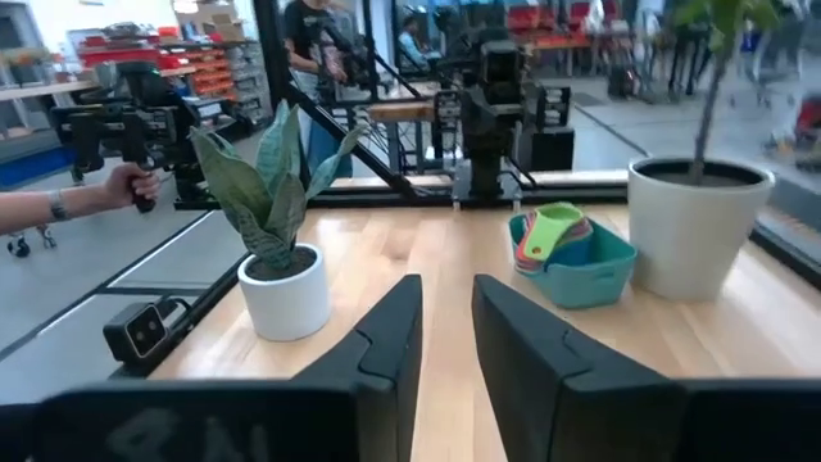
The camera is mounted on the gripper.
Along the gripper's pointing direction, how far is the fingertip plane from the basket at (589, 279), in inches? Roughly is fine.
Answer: 12 inches
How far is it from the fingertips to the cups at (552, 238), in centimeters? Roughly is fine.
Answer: 39 centimeters
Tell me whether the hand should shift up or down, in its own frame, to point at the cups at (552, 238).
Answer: down
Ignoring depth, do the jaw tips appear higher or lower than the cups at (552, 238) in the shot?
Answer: lower
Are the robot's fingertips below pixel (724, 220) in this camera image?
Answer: yes
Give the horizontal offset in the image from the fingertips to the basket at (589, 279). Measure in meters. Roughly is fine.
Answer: right by 0.18 meters
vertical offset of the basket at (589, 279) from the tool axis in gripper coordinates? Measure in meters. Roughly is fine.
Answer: down by 0.15 meters
